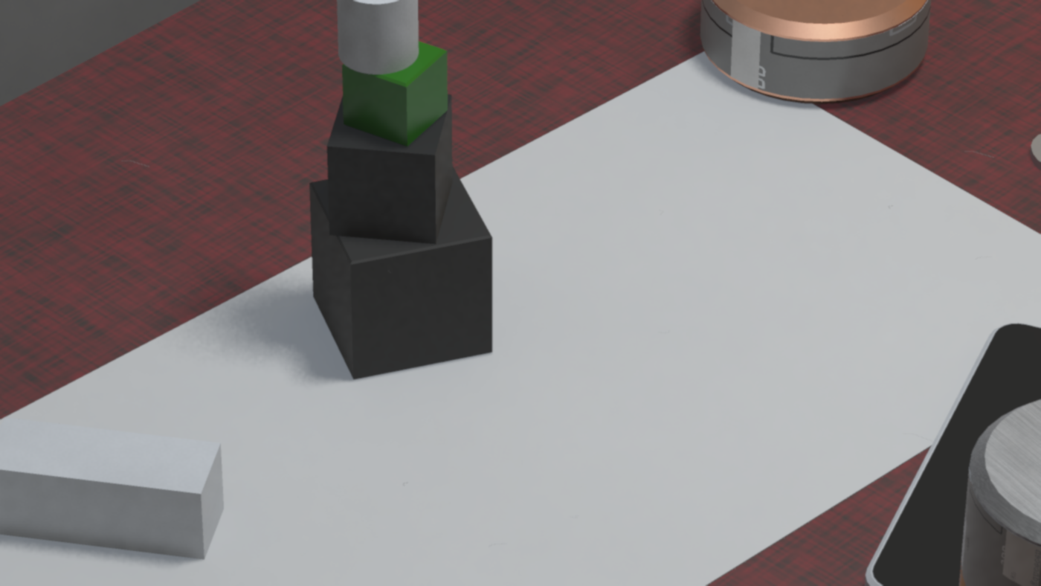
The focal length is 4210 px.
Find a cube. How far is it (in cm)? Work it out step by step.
Pixel: (398, 97)
Edges: (343, 93), (447, 93)
Apparent size = 447 - 343 = 104 px
Actual size ~ 3.5 cm
Distance from the camera = focal length * actual size / apparent size = 4210 * 3.5 / 104 = 141.7 cm
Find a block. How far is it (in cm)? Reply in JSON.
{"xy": [405, 290], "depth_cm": 139.7}
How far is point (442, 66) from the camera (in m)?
1.376
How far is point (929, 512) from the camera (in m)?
1.344
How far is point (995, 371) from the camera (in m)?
1.404
